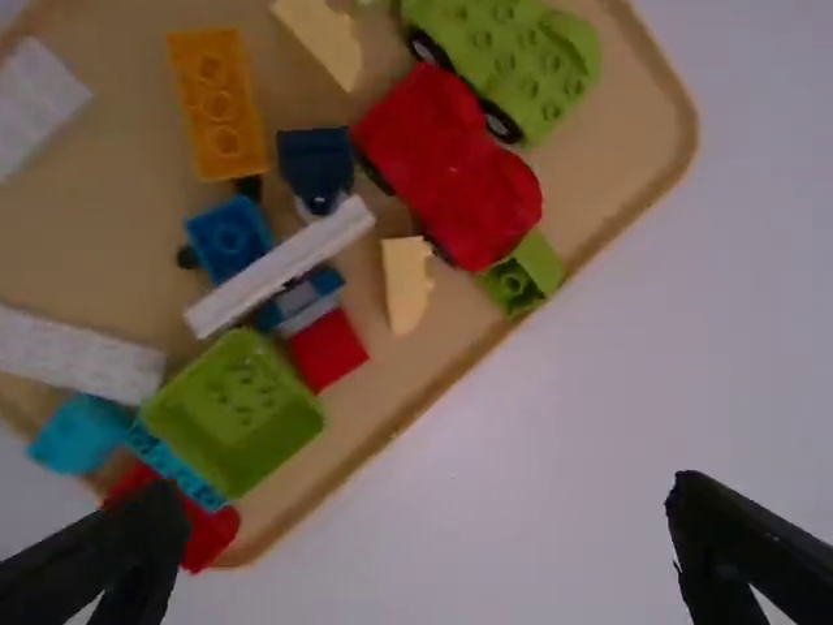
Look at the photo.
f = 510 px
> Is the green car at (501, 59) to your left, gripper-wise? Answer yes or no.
No.
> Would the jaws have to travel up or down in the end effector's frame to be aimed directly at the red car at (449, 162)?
Up.
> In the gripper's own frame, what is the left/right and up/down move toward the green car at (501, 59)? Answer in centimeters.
Right by 3.5 centimeters and up by 7.7 centimeters.
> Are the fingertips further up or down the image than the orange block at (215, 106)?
Down.
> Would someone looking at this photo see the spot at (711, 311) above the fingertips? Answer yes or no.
Yes.
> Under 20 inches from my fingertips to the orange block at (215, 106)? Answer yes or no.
Yes.
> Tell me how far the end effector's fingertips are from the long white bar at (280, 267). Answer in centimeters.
16.3 centimeters.
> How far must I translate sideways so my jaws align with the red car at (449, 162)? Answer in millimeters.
Right by 10 millimeters.
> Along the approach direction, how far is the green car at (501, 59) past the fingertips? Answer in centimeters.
20.2 centimeters.
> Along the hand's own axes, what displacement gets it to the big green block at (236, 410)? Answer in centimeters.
Left by 9.3 centimeters, down by 7.5 centimeters and forward by 13.0 centimeters.
